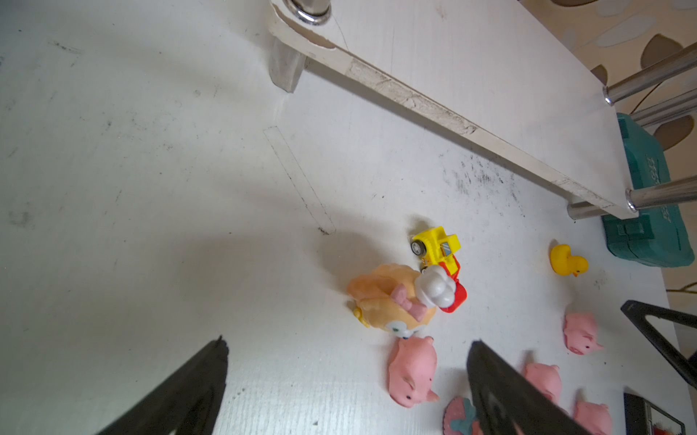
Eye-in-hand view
the orange animal located at column 380, row 301 lateral position vs fingertips	2 centimeters right
gripper advance needed to reach the orange animal located at column 380, row 301	5 centimeters
